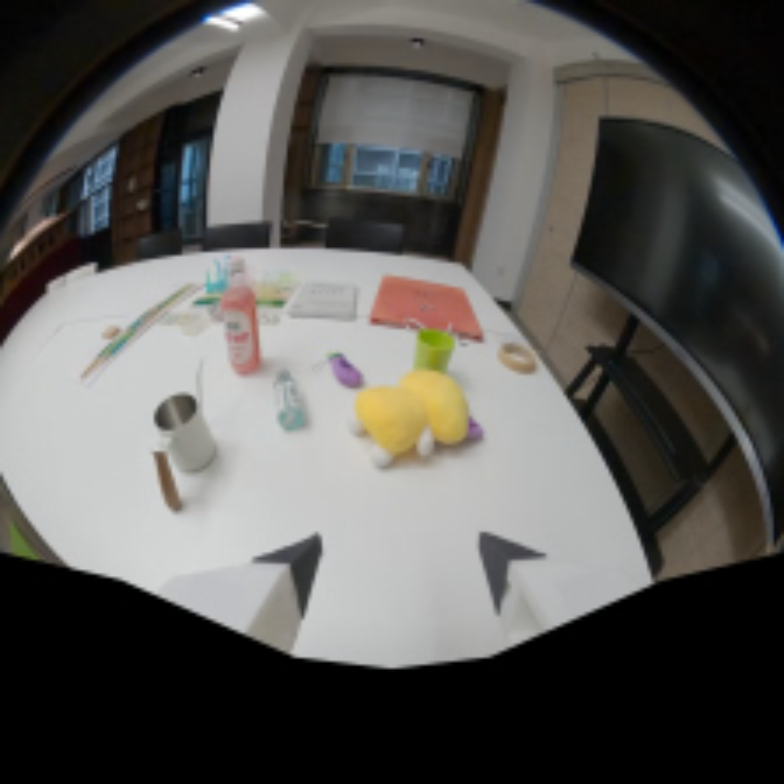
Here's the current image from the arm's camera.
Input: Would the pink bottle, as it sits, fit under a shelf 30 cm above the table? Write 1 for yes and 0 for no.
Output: 1
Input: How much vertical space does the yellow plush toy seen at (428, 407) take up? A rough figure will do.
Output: I'd say 9 cm.
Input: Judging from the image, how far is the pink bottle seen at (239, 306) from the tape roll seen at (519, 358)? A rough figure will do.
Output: Close to 64 cm.
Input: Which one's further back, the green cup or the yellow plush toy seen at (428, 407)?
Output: The more distant is the green cup.
